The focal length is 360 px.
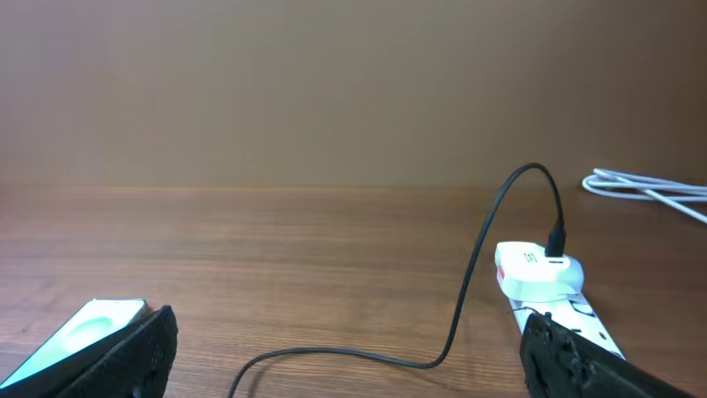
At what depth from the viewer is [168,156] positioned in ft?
2.181

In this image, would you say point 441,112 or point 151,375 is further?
point 441,112

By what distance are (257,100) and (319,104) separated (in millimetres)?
105

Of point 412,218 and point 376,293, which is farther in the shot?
point 412,218

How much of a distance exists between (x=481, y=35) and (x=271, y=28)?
31.6 centimetres

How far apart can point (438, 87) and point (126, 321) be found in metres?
0.510

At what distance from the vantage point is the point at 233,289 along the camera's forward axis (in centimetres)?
40.3

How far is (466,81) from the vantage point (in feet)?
1.815

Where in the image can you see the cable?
(458,311)

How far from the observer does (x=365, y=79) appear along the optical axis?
1.862 feet

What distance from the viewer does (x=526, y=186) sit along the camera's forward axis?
2.023ft

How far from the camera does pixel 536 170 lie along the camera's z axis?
0.606 metres

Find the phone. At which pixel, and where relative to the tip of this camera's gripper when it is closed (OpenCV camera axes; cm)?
(95, 324), offset (-25.0, 8.9, 25.4)

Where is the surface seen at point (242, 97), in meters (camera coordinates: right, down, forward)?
(-0.181, -0.168, 0.601)

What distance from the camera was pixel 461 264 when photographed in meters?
0.426

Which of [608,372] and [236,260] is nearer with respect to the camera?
[608,372]

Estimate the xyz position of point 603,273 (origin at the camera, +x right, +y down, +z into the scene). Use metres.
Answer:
(0.286, 0.085, 0.401)

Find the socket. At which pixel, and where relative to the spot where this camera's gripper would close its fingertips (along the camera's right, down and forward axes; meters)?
(539,274), offset (0.170, 0.034, 0.224)

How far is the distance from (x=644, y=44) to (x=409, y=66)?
33.4 cm

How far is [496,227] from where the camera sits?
503 mm
